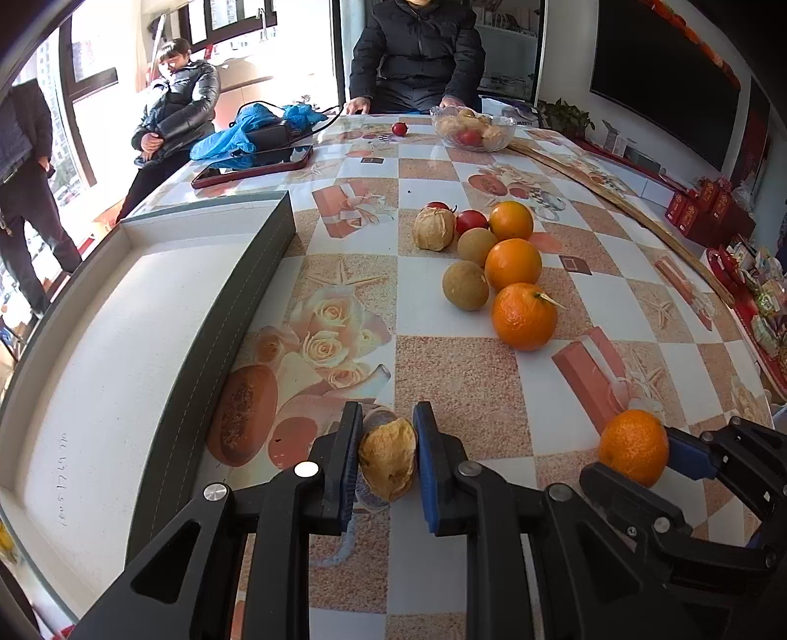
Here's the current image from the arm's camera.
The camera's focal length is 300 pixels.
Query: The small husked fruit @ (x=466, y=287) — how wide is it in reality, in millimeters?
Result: 24 mm
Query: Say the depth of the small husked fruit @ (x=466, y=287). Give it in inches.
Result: 6.0 in
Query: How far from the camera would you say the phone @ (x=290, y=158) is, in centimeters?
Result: 31.4 cm
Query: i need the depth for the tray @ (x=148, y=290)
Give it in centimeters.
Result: 18.1 cm
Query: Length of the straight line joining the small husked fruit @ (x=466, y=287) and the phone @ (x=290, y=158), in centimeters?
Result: 29.9 cm
